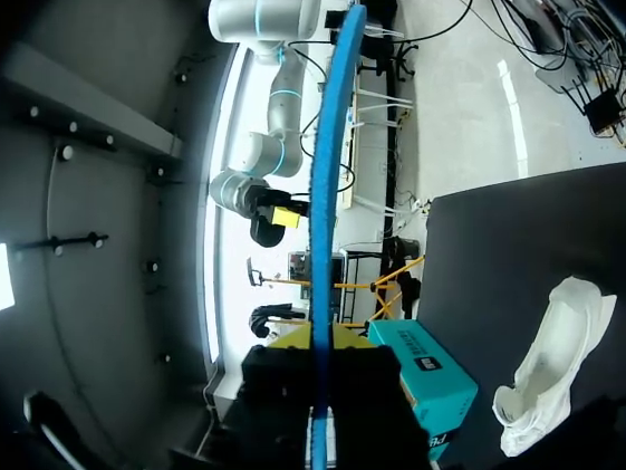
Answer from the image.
(1) Between pixel x=239, y=51 and pixel x=397, y=185, what's the distance? In feet, please. Return JSON.
Solution: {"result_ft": 10.8}
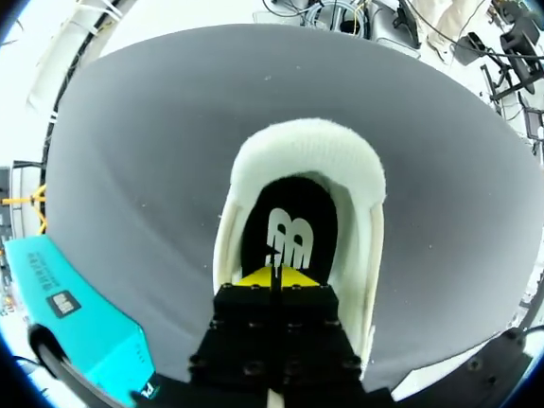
(2) Between pixel x=374, y=278 and the black insole seen at x=289, y=228, what's the distance? In feet, please. Return JSON.
Solution: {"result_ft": 0.2}
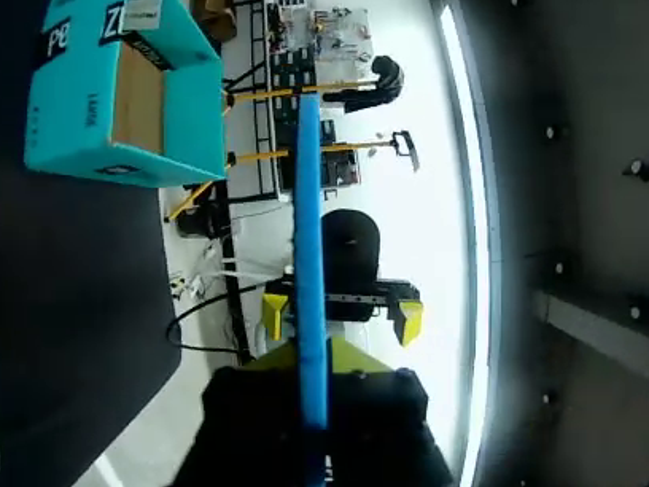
(3) Between pixel x=527, y=96 and the insole seen at x=310, y=226, what's the distance? In feet, please. Return JSON.
Solution: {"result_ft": 12.3}
